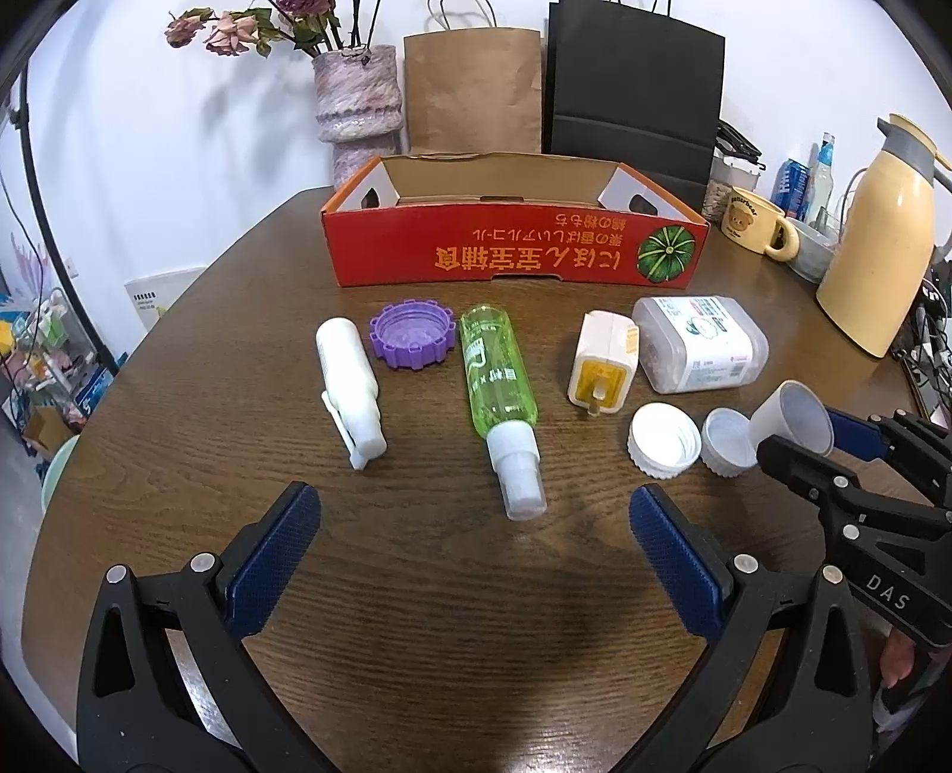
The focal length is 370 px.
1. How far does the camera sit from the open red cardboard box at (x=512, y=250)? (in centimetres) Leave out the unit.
27.5
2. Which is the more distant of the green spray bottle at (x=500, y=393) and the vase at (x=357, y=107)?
vase
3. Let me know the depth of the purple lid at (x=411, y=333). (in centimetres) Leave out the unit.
22.7
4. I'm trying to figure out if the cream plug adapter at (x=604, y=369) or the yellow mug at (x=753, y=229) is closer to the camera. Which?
cream plug adapter
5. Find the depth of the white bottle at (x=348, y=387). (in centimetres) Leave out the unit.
18.1
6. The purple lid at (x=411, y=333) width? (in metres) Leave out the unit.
0.052
